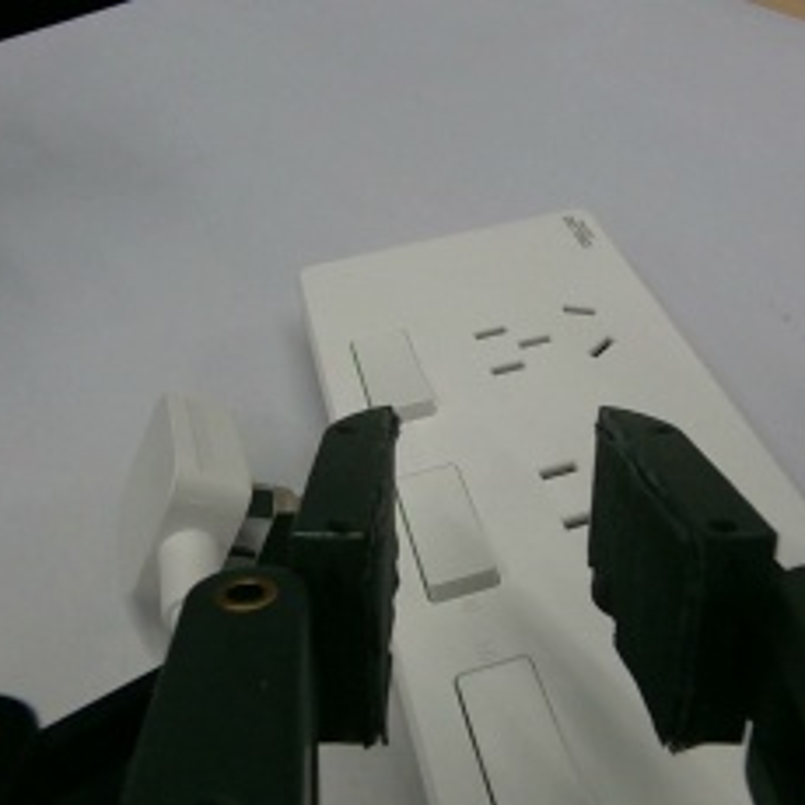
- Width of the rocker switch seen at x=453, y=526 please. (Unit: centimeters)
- Just about 1.3 centimeters.
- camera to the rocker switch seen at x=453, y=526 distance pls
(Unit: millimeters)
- It's about 148 millimeters away.
